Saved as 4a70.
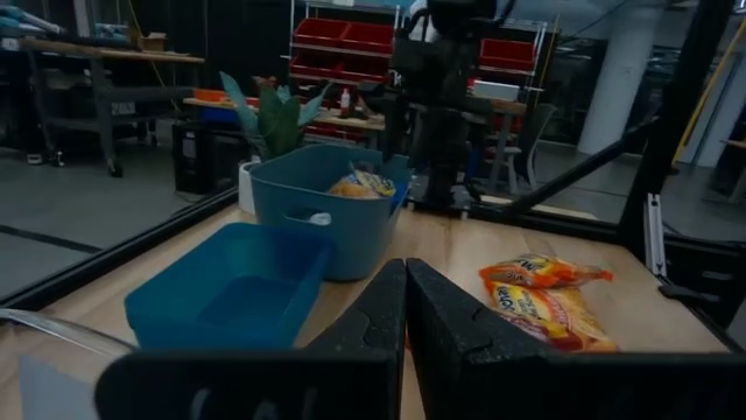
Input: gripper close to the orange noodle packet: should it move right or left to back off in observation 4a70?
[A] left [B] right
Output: A
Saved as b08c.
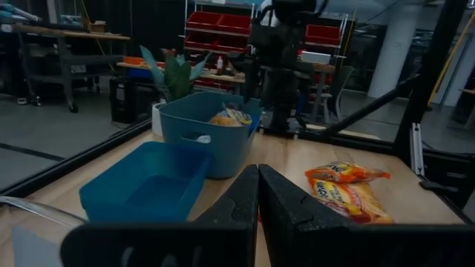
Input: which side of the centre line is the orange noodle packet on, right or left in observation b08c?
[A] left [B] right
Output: B
